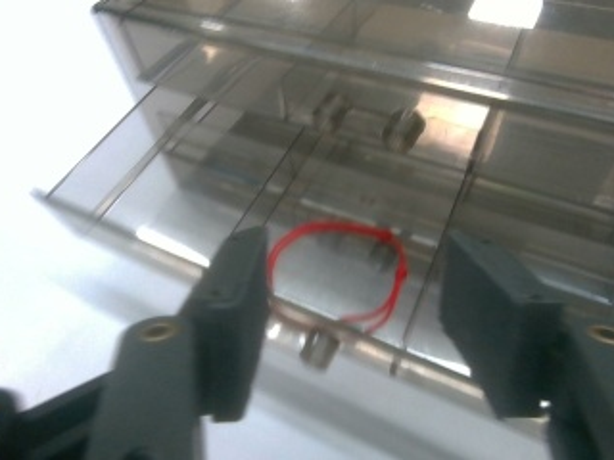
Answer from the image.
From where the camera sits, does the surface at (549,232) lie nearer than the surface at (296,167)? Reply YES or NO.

YES

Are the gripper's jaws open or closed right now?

The gripper's jaws are open.

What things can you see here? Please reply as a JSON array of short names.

["red loop", "shiny metal rack", "dark gripper jaws", "white surface"]

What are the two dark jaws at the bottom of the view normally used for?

Gripping and picking up objects

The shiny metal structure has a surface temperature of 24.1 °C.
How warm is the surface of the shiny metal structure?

24.1 °C

